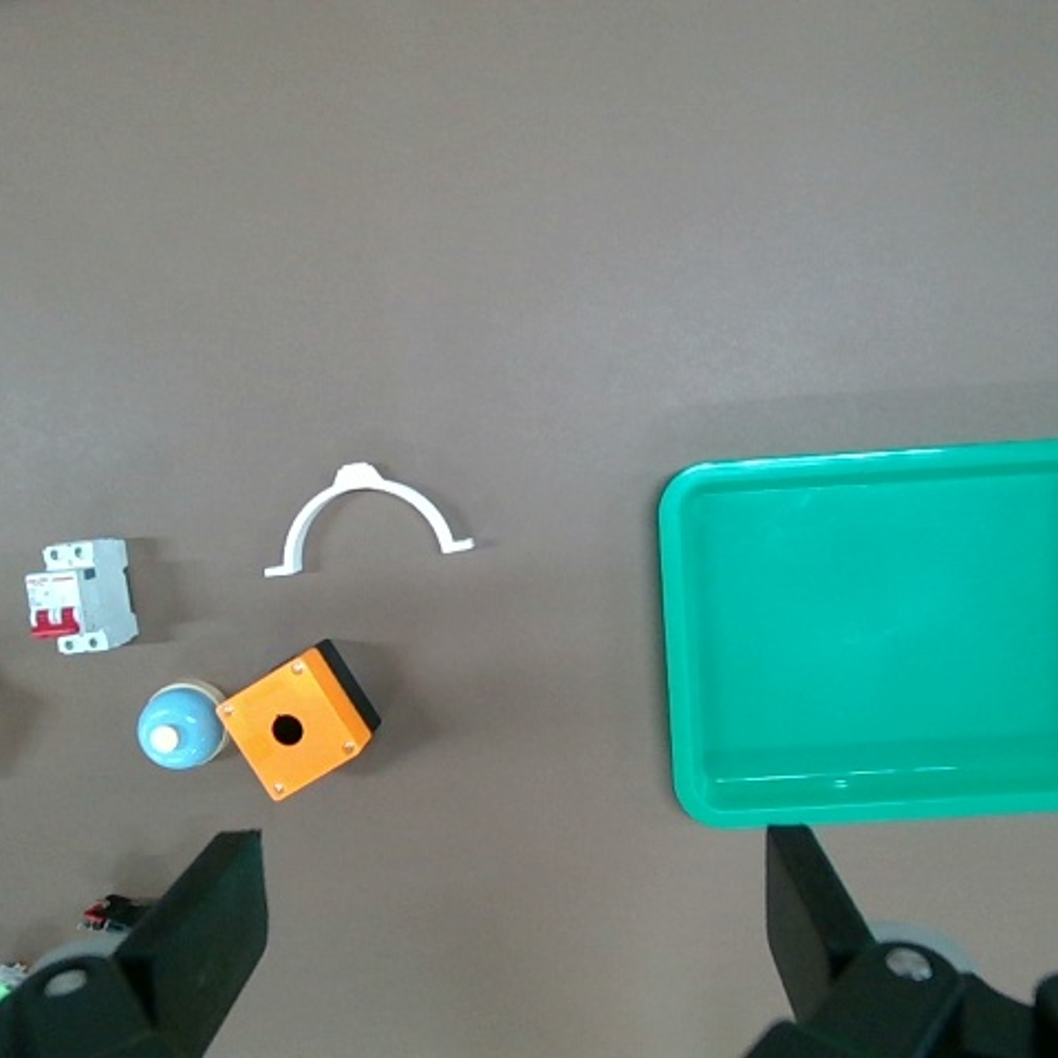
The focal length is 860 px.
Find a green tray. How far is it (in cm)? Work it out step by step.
Pixel: (907, 629)
Edges: (897, 451), (917, 816)
Size in pixels = √((917 - 897)² + (816 - 451)²) = 366 px
True size ≈ 26.0 cm
Distance = focal length × true size / size in pixels = 860 × 26.0 / 366 = 61.1 cm
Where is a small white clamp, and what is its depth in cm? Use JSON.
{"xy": [358, 474], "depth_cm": 60.6}
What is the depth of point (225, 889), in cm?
13.2
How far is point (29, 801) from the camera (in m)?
0.656
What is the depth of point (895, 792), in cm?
61.1
